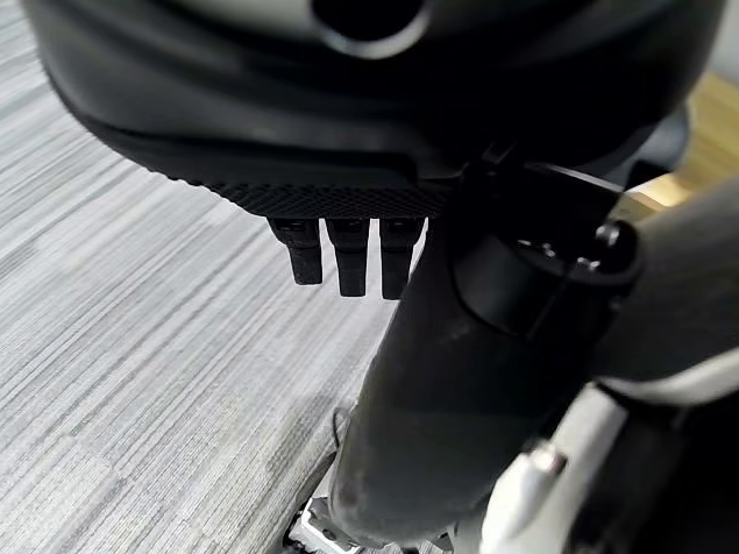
**Tell me how much more distant the spot at (x=284, y=506) is than the spot at (x=352, y=272). In meters, please. Return JSON.**
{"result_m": 0.353}

**The spot at (x=477, y=375) is how far from the camera? In meters, please. Return JSON.**
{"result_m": 0.068}

**Relative to the spot at (x=400, y=187), how far back does the spot at (x=48, y=193) sit? In meters, please. Return JSON.**
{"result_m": 0.658}

**Relative to the camera, is the spot at (x=455, y=22) farther off than the spot at (x=51, y=221)? Return JSON.**
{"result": false}

